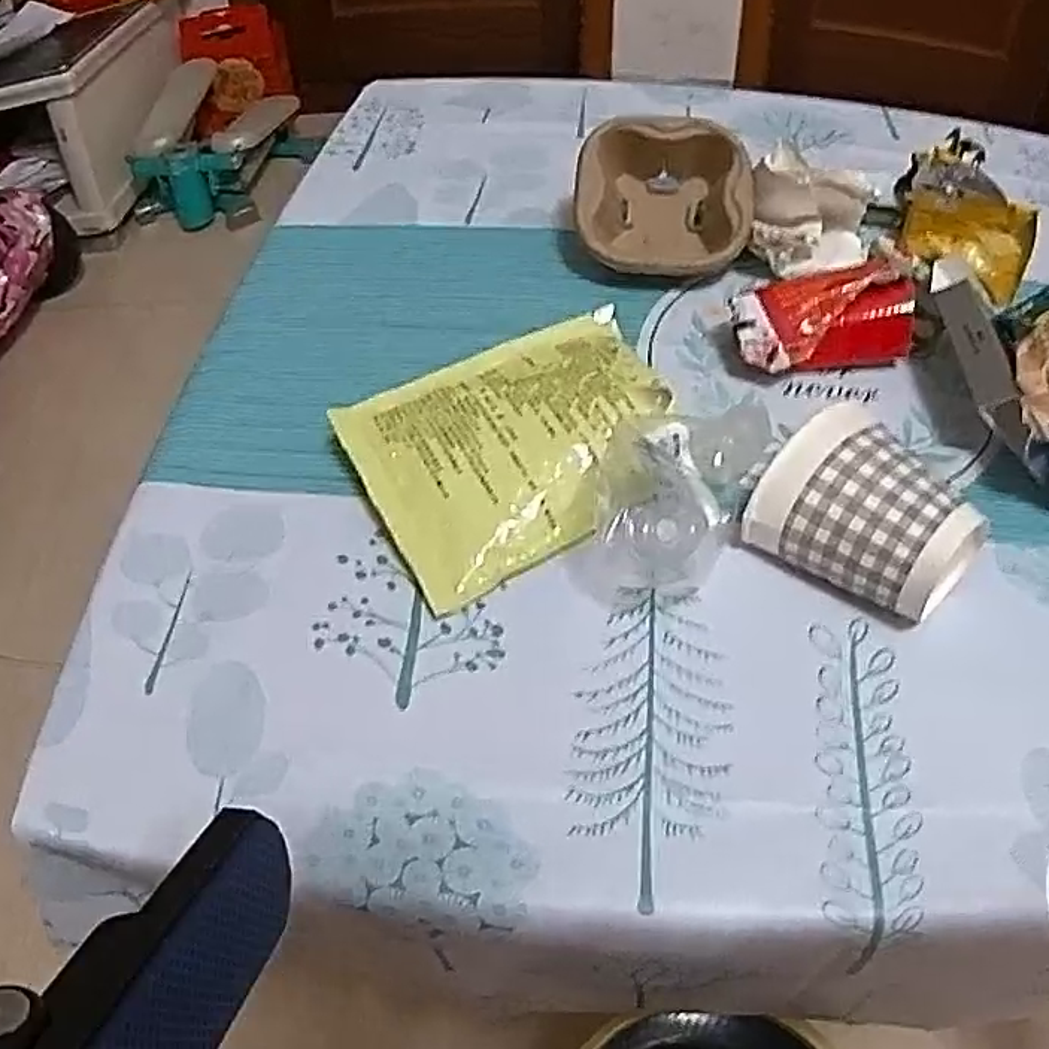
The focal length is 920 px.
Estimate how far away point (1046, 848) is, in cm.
32.3
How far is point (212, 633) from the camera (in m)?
0.36
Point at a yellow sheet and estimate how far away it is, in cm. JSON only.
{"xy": [502, 455], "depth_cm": 40.1}
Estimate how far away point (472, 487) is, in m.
0.39
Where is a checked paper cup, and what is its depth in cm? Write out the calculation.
Position in the image: (867, 515)
Endpoints: (773, 457), (958, 577)
Size in pixels = sqrt((958 - 773)^2 + (577 - 457)^2) = 221 px
Real size ≈ 9.0 cm
Distance from the camera = focal length * real size / size in pixels = 920 * 9.0 / 221 = 37.5 cm
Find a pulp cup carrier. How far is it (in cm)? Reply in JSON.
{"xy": [666, 202], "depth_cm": 53.1}
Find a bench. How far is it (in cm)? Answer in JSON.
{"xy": [1039, 746], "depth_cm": 35.0}
